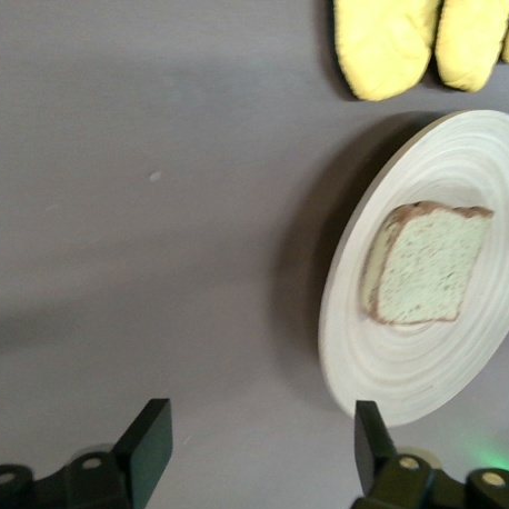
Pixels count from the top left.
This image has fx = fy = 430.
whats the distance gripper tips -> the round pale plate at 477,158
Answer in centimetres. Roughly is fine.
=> 32 cm
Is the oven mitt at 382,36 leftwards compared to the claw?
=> no
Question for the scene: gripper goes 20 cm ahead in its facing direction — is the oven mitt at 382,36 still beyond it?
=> no
